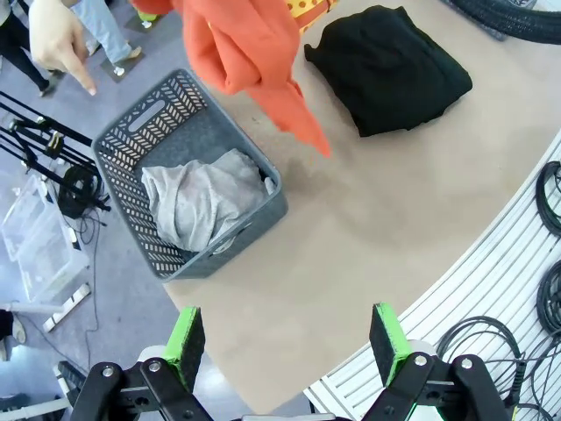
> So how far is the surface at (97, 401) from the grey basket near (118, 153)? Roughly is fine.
565 millimeters
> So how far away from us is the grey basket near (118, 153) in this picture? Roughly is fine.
547 millimeters
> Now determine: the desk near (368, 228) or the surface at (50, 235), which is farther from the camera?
the surface at (50, 235)
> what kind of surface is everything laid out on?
it's a plain tan tabletop in a busy indoor workspace with a grey floor.
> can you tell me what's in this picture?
a gripper with black and green fingers is over a tan table holding a grey basket with a grey cloth in it, a folded black garment and some orange fabric, with cables off to the side and people in the background.
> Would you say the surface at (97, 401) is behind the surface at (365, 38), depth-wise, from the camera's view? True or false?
false
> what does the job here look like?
sorting clothes into a basket
